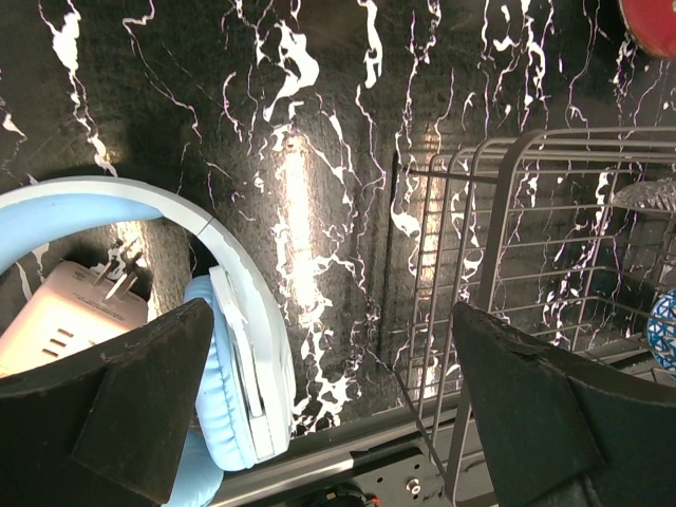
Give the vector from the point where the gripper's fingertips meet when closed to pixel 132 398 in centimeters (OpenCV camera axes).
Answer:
(-4.4, 1.2, -6.0)

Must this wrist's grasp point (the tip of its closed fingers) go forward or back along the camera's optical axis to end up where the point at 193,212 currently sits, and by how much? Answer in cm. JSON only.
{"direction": "forward", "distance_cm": 6.0}

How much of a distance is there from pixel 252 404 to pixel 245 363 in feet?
0.075

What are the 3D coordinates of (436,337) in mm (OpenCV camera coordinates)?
(88, 72, 371)

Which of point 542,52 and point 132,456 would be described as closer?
point 132,456

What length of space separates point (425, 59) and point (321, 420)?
0.972ft

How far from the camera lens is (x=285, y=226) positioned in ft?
0.945

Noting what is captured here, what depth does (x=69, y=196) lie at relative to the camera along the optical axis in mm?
196

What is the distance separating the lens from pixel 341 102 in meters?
0.276

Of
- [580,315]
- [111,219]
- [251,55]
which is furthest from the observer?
[580,315]

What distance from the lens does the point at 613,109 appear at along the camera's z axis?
36.4cm

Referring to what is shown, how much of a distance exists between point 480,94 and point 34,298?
0.316m

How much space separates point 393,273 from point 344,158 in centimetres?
10.0

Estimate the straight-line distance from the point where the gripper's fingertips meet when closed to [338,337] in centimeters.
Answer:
18.9

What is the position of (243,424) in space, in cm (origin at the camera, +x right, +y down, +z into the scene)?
(-5.0, 8.6, 21.1)

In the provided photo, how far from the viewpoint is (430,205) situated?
0.326 metres

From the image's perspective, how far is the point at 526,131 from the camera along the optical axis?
338 millimetres

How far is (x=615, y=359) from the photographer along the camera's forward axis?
0.483 meters

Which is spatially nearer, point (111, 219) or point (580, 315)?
point (111, 219)

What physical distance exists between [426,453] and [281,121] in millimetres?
343

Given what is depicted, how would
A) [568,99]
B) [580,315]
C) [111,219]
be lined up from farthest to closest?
[580,315], [568,99], [111,219]

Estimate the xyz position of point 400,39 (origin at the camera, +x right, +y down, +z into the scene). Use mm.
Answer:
(42, -148, 278)

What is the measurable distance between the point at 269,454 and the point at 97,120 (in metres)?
0.210

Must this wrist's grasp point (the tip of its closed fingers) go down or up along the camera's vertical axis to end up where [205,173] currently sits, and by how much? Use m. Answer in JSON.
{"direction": "up", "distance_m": 0.072}

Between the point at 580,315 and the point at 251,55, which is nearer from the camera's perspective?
the point at 251,55

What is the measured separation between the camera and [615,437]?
0.216 ft

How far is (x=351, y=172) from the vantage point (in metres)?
0.294
